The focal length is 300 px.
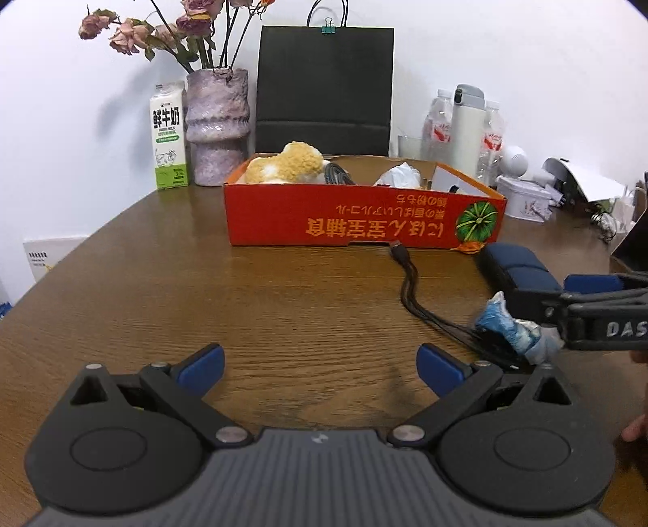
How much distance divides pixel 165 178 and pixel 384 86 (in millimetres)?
470

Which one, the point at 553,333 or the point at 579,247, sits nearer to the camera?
the point at 553,333

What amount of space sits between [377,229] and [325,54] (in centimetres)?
37.6

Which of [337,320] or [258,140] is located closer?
[337,320]

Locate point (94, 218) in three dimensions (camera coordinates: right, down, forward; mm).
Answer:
(-662, -153, 686)

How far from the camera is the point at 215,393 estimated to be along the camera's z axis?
0.160 metres

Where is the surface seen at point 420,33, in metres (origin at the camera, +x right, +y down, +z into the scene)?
(0.217, -0.524, 0.487)

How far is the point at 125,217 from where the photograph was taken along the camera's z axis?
16.44 inches

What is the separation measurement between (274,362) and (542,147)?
84.1 centimetres

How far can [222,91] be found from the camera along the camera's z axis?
458 millimetres

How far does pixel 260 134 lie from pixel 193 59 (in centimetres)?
20.8

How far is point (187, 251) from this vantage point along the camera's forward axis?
12.40 inches

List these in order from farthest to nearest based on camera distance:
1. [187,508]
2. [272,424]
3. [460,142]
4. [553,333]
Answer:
[460,142]
[553,333]
[272,424]
[187,508]

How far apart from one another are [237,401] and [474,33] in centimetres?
81.0

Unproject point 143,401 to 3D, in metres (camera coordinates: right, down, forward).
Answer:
(-0.059, 0.043, 0.080)

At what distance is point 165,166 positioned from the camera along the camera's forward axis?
0.538m

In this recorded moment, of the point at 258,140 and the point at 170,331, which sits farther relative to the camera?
the point at 258,140

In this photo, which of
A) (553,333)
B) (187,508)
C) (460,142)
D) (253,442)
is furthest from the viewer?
(460,142)

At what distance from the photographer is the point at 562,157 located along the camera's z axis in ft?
1.988

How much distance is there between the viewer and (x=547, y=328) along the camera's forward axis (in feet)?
0.578

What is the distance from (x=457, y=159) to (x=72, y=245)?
42.50 inches

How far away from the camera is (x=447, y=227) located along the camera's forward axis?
0.318m

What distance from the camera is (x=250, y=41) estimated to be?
0.494m
